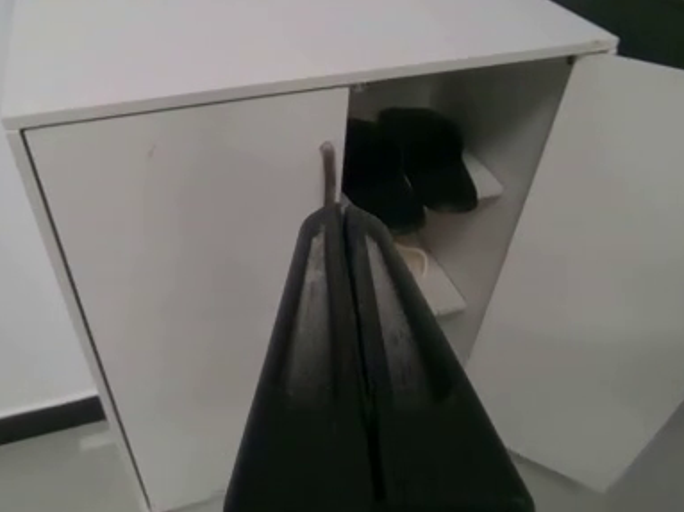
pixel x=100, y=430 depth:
913 millimetres
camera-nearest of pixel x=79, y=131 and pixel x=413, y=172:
Pixel x=79, y=131
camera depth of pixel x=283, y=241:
475 millimetres
